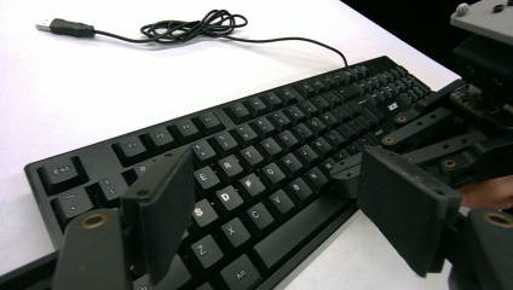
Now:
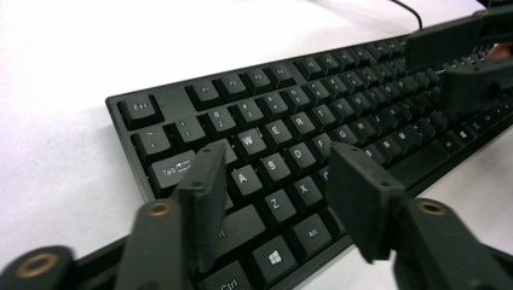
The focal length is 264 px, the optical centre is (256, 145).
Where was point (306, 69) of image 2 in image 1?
[235, 114]
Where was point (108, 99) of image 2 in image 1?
[27, 166]
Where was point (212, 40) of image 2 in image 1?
[146, 94]
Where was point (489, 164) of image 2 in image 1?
hidden
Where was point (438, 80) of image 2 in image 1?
[361, 109]
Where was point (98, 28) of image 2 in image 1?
[26, 93]
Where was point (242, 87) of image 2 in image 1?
[170, 139]
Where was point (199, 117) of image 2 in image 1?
[124, 173]
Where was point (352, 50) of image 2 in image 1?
[279, 91]
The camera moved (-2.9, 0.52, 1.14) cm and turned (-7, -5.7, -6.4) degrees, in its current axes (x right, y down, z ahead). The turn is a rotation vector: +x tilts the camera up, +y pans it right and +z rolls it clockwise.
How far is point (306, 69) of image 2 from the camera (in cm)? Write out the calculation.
Match in image 1: (235, 114)
Lens distortion: small
Corrected for the turn = (235, 114) rotated by (7, 5.7, 6.4) degrees = (267, 80)
Shift in x = 267 - 306 = -39 px
Pixels from centre = 267 - 256 = 11 px
Depth = (focal length * move right - pixels from centre * move ahead) / shift = (264 * (-2.9) - 11 * 1.14) / (-39) = (-765.6 - 12.54) / (-39) = -778.14 / (-39) = 20.0 cm
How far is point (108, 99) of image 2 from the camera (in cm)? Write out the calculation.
Match in image 1: (27, 166)
Lens distortion: small
Corrected for the turn = (27, 166) rotated by (7, 5.7, 6.4) degrees = (70, 111)
Shift in x = 70 - 108 = -38 px
Pixels from centre = 70 - 256 = -186 px
Depth = (focal length * move right - pixels from centre * move ahead) / shift = (264 * (-2.9) - (-186) * 1.14) / (-38) = (-765.6 - (-212.04)) / (-38) = -553.56 / (-38) = 14.6 cm
